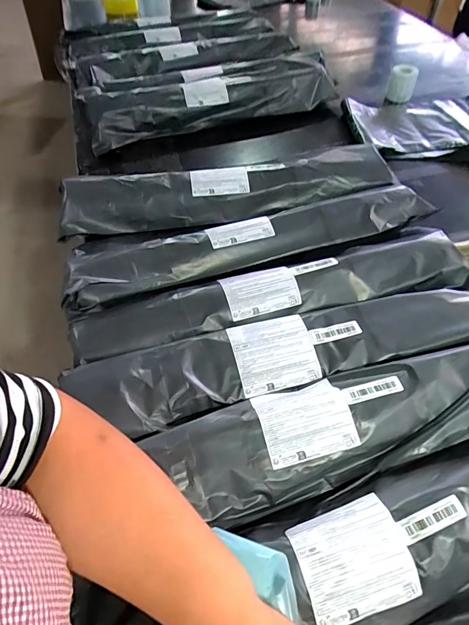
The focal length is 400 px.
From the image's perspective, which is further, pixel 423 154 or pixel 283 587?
pixel 423 154

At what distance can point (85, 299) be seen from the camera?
0.55 metres

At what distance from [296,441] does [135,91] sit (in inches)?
30.30

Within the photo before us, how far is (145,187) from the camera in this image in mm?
683

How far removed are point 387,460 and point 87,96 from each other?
885 millimetres

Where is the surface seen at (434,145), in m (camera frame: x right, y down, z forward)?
(0.439, -0.365, 0.871)

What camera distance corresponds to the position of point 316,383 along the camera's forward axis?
0.48 metres

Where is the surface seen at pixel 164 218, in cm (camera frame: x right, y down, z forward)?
(-12.1, -16.1, 68.3)

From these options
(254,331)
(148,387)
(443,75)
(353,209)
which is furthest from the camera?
(443,75)

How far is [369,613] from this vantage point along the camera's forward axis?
1.125ft

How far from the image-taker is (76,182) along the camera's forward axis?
2.307 feet

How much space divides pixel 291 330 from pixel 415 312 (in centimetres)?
17.7

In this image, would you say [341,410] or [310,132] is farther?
[310,132]

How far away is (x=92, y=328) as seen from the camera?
1.734 ft

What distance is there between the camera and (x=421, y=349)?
509mm

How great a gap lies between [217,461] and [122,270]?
293mm

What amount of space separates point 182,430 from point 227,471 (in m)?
0.06

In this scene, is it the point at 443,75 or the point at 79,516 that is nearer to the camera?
the point at 79,516

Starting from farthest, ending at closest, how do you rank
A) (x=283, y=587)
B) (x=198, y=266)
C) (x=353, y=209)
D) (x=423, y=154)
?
1. (x=423, y=154)
2. (x=353, y=209)
3. (x=198, y=266)
4. (x=283, y=587)

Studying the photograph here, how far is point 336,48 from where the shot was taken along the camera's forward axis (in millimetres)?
1199

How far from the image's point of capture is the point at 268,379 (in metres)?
0.48

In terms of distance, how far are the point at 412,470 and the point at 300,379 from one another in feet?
0.50

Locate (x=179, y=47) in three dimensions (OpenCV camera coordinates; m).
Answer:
(-0.139, -0.672, 1.005)
